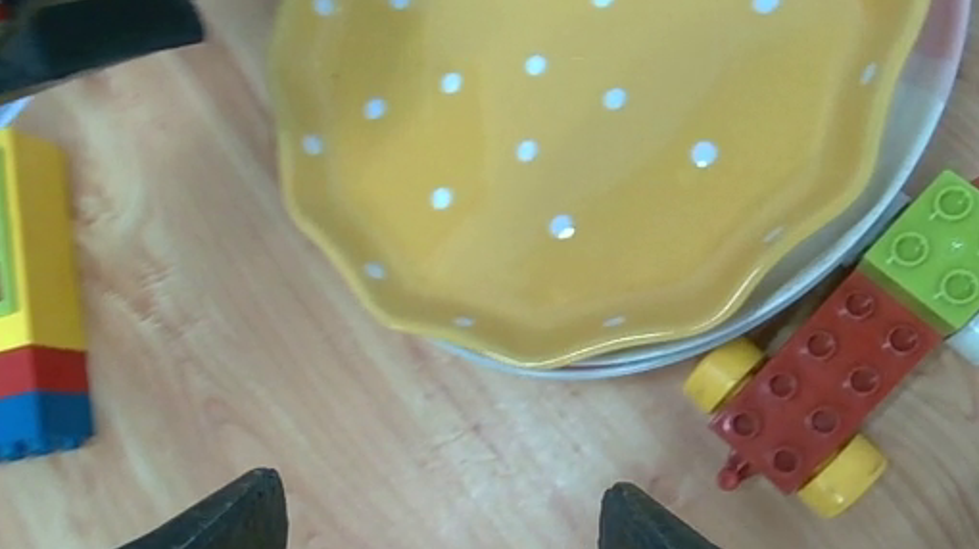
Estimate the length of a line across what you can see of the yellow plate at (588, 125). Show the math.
Physical size ≈ 19.2 cm
Edges: (279, 156), (922, 156)
Size in pixels = 922 - 279 = 643 px
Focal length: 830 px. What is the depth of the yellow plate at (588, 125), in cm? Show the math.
Depth = focal length · physical size / size in pixels = 830 · 19.2 / 643 = 24.8 cm
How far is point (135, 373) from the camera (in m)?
0.360
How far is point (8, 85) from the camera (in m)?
0.250
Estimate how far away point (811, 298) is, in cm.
26.0
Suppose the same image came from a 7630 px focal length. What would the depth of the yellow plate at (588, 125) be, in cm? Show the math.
Depth = focal length · physical size / size in pixels = 7630 · 19.2 / 643 = 227.8 cm
